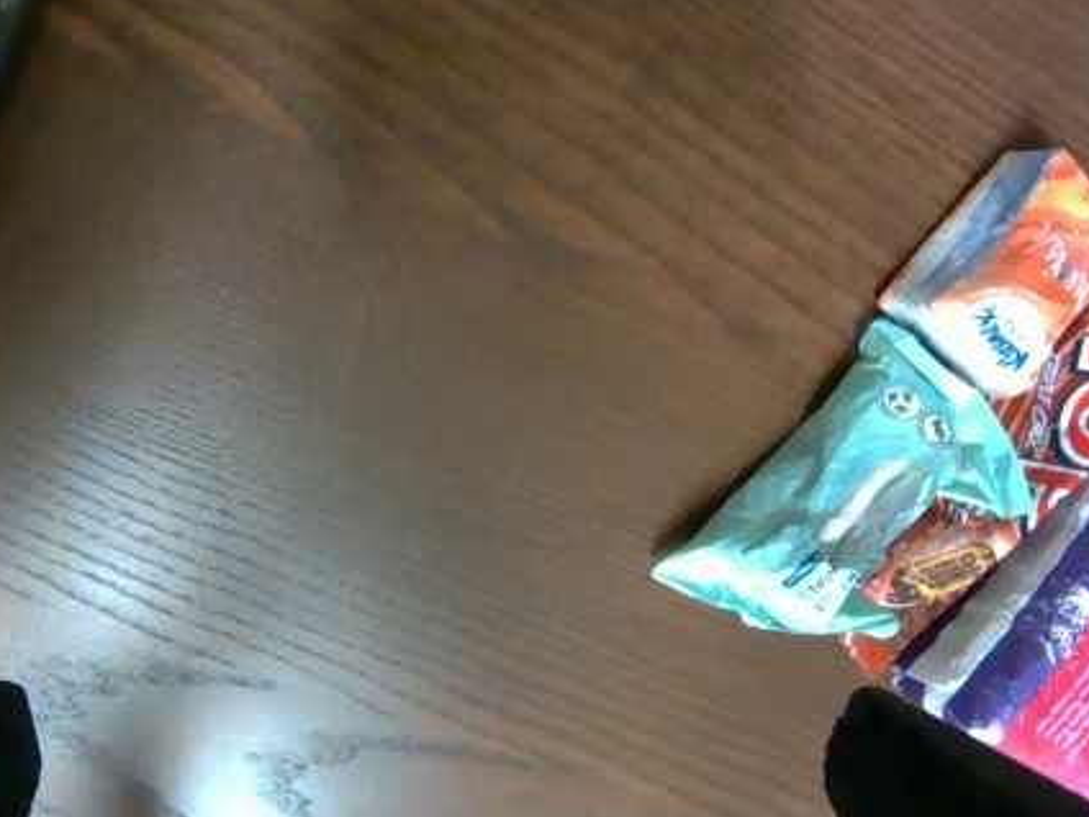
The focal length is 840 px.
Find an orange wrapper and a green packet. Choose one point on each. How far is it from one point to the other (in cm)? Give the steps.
Orange wrapper: at (1018, 260), depth ≈ 27.9 cm
Green packet: at (902, 445), depth ≈ 28.1 cm
Gap in the image plane ≈ 7.4 cm
Depth gap = 28.1 − 27.9 = 0.2 cm
Straight-line distance = √(gap in the image plane² + depth gap²) = √(7.4² + 0.2²) = 7.4 cm
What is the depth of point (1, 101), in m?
0.259
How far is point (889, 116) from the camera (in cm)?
29.6
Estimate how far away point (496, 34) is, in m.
0.273
